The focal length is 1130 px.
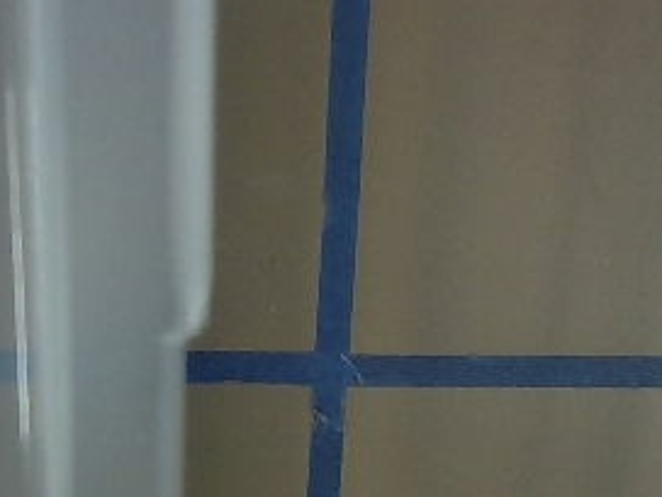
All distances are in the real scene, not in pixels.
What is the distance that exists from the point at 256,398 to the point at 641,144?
0.129m

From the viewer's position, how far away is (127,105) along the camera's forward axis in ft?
0.986

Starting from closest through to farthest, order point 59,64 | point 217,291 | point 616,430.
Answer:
1. point 59,64
2. point 217,291
3. point 616,430

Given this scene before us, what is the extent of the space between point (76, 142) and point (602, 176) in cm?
14.4

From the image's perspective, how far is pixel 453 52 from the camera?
0.307 metres

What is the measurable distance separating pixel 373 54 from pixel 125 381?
11.3 cm

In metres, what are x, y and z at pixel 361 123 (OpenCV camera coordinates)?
(0.008, -0.033, 0.309)

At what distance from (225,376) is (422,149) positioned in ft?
0.278

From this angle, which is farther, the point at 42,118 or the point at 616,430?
the point at 616,430

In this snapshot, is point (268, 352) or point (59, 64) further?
point (268, 352)

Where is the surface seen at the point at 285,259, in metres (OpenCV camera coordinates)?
(-0.013, 0.003, 0.317)

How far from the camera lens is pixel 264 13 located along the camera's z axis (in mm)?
299

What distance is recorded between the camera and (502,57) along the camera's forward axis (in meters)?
0.310

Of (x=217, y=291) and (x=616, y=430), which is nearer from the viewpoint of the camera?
(x=217, y=291)

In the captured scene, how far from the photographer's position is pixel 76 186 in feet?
0.998

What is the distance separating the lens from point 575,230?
325 mm

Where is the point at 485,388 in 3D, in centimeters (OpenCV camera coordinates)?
(4.6, 4.2, 33.5)

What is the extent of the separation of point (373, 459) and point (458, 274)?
0.062 metres

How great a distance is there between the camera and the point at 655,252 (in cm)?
33.0

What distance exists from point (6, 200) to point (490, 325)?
0.140 meters

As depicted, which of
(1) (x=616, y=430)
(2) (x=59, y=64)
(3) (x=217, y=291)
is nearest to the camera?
(2) (x=59, y=64)

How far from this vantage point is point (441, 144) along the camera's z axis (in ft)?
1.029

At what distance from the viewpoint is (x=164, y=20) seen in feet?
0.972
